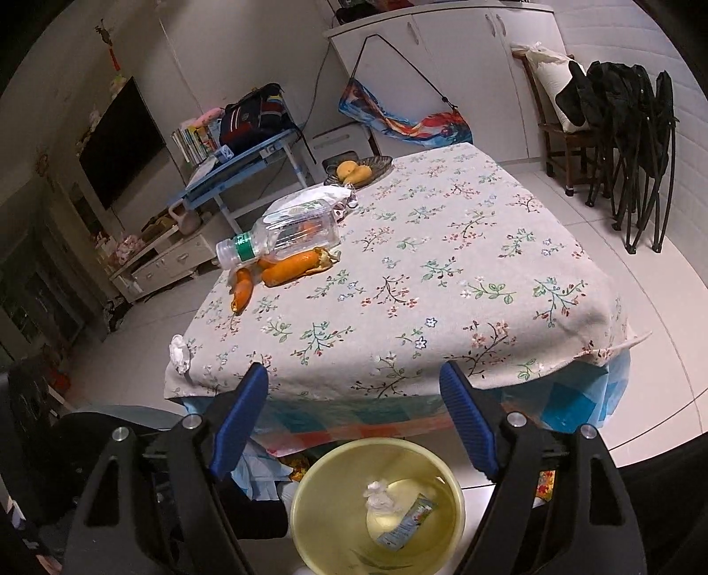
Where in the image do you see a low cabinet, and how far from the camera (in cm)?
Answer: (164,261), 167.7 centimeters
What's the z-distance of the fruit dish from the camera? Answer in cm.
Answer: 47.9 centimeters
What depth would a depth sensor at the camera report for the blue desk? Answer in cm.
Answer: 111.6 centimeters
